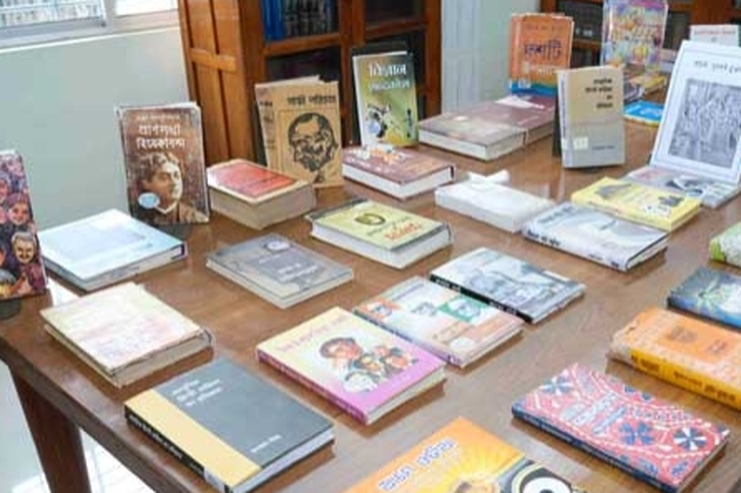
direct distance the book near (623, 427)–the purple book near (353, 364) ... 29.5 centimeters
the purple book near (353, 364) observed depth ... 103.8 centimeters
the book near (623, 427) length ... 19.6 centimeters
